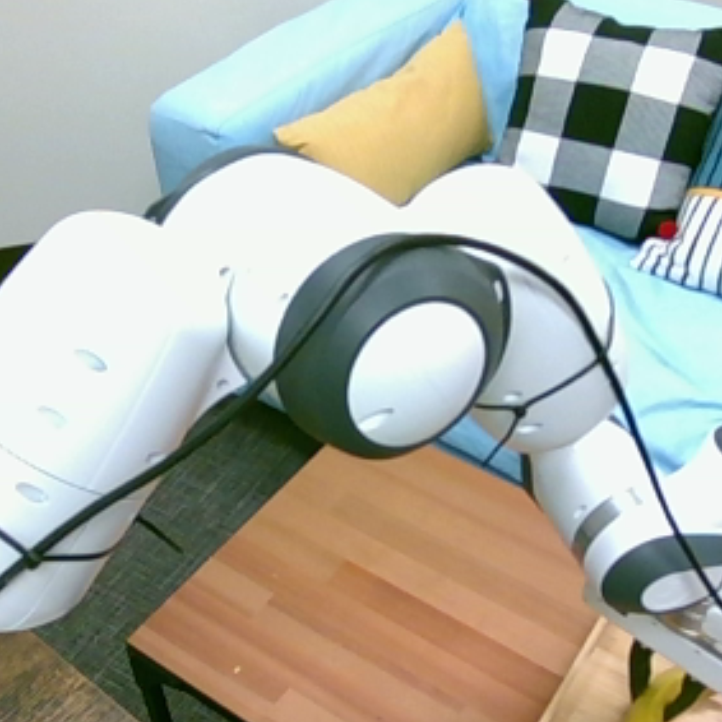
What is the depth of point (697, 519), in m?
0.774
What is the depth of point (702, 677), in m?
0.937
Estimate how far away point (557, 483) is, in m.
0.837
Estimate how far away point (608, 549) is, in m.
0.786
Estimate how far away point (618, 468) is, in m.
0.818
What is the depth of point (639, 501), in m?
0.790
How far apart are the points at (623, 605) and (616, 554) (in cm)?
4.5
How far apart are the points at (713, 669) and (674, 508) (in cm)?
22.1
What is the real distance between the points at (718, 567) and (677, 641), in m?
0.177
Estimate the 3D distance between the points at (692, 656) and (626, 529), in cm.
22.0
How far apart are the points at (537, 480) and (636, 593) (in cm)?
12.8
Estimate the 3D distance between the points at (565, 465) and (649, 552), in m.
0.107
